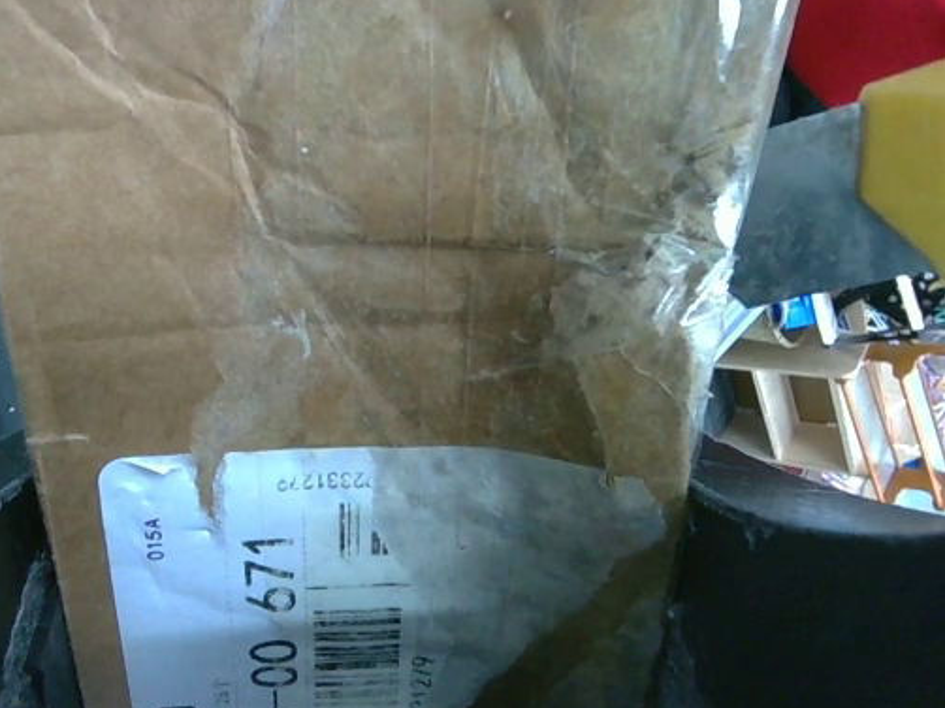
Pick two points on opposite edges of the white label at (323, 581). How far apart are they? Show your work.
Physical span: about 5.2 cm
Opposite edges: (113, 581), (601, 581)
Span in the image = 601 - 113 = 488 px
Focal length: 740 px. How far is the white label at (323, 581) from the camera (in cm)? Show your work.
Distance from the camera = focal length * physical span / span in the image = 740 * 5.2 / 488 = 7.9 cm
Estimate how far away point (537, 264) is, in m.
0.070
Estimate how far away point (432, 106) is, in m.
0.065
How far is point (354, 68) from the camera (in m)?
0.063
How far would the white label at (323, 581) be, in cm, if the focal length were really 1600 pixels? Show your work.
Distance from the camera = focal length * physical span / span in the image = 1600 * 5.2 / 488 = 17.0 cm
